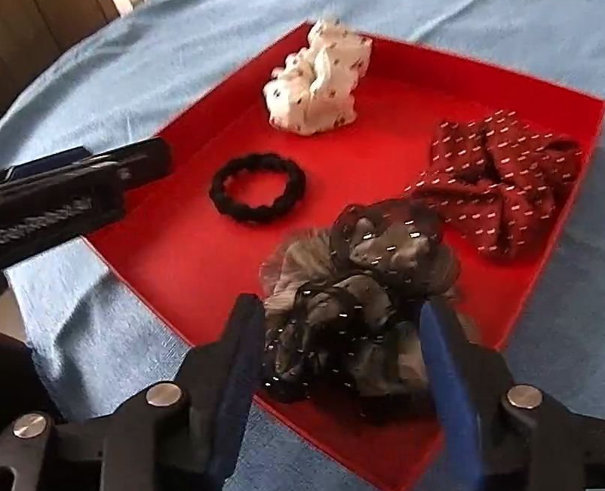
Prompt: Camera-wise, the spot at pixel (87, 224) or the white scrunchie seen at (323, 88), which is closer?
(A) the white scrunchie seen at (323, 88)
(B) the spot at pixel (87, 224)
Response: B

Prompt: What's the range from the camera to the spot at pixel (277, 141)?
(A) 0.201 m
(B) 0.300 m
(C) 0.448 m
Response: B

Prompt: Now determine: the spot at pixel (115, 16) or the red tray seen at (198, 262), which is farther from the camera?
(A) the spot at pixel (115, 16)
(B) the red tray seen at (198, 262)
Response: A

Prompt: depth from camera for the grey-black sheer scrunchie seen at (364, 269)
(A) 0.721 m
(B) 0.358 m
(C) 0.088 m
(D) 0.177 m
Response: D

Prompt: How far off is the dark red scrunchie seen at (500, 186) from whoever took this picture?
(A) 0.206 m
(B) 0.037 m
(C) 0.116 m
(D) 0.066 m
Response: A

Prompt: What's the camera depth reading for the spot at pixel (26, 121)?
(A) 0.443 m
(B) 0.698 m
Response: A

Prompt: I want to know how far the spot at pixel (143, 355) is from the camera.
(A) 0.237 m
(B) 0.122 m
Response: A

